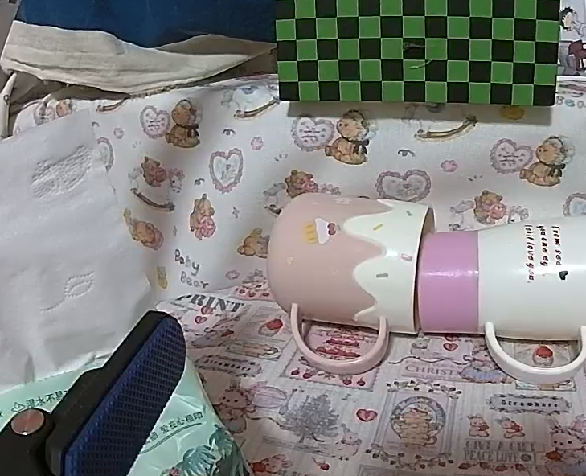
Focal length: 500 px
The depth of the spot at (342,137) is 12.5 in.
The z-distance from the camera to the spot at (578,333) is 9.6 in.
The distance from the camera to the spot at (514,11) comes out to 9.3 in.
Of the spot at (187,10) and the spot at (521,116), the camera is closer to the spot at (521,116).
